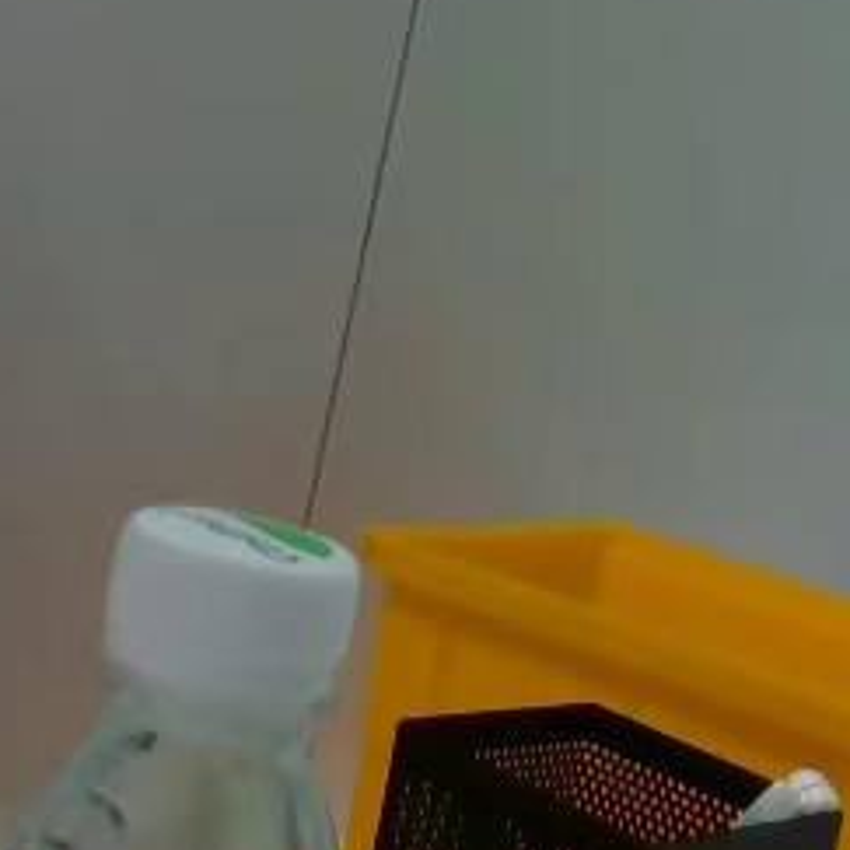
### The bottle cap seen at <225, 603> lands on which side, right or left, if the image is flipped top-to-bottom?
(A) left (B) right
(A)

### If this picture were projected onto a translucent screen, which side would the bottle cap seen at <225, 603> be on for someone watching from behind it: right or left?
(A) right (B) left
(A)

